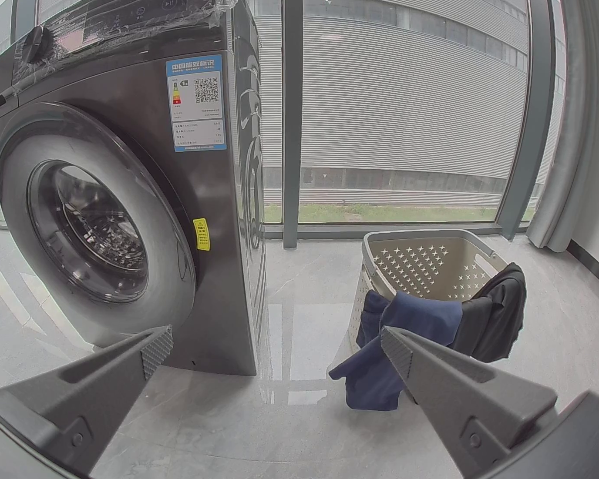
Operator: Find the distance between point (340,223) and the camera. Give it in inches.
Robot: 49.0
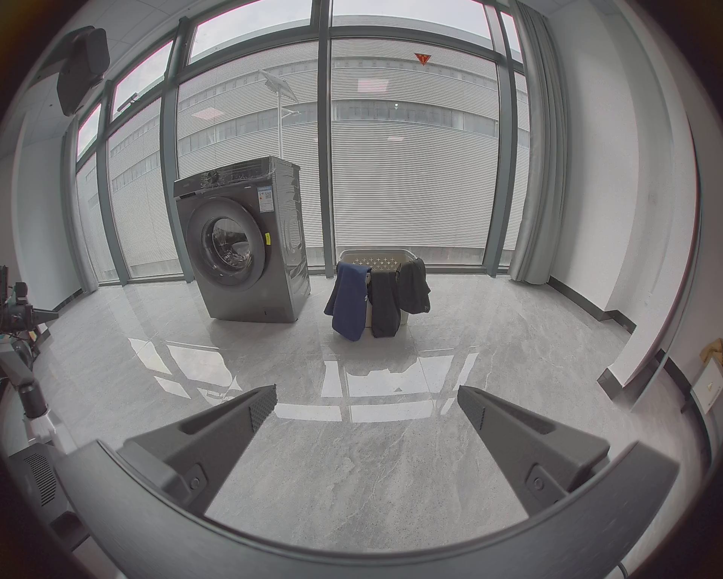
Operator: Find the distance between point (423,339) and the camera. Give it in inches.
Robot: 36.6
